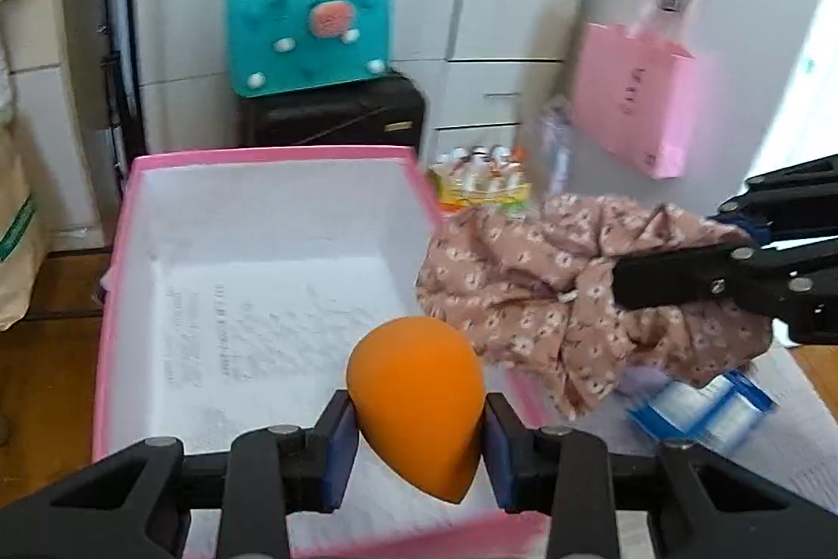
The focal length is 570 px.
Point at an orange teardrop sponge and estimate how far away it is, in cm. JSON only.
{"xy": [417, 389], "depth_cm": 14.1}
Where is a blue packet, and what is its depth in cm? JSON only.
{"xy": [719, 414], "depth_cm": 38.9}
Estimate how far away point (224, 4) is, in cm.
95.8
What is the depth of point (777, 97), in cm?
80.0
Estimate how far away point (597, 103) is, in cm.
116.6
